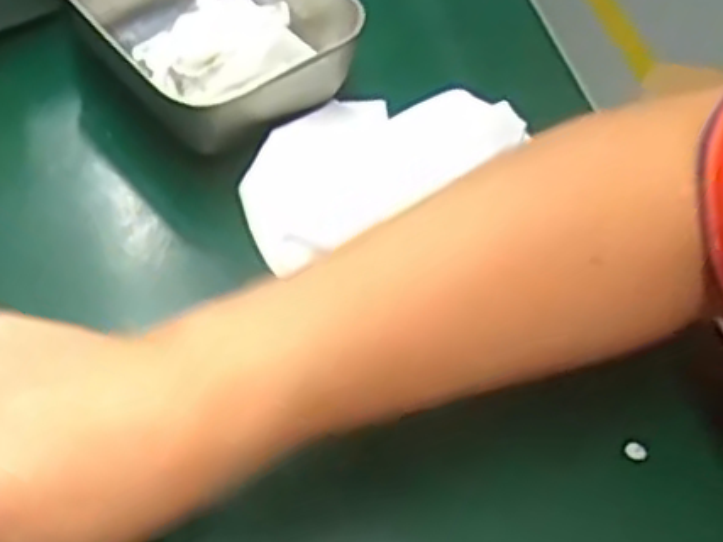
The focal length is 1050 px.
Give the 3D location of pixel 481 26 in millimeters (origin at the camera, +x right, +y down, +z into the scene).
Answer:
(57, -120, 533)

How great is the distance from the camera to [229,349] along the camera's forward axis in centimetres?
32.1

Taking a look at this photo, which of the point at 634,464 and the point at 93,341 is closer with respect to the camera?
the point at 93,341

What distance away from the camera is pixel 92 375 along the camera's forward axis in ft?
1.016

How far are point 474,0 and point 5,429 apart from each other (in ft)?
1.153

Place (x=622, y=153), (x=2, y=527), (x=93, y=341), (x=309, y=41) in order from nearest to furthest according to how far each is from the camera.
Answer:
(x=2, y=527)
(x=93, y=341)
(x=622, y=153)
(x=309, y=41)

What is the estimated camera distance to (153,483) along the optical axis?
29.9cm

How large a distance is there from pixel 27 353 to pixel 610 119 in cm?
21.2

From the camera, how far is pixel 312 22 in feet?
1.664

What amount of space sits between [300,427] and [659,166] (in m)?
0.148

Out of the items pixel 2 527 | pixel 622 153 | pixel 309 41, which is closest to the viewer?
pixel 2 527

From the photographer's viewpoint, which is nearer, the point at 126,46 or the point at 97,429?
the point at 97,429

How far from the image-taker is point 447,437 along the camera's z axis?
0.398 meters

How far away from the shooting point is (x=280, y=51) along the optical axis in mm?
498

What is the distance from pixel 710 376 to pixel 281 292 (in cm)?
16.9

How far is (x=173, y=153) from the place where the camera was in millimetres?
465

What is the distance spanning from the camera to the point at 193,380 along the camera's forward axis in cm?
31.4

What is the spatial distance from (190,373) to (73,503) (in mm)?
52

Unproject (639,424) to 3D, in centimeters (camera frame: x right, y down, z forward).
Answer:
(9.9, 5.6, 40.4)

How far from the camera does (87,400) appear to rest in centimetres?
30.1

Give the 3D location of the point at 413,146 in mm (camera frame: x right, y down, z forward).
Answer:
(23, -58, 496)

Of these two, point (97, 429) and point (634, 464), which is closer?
point (97, 429)

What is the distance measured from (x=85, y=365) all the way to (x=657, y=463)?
0.683 feet
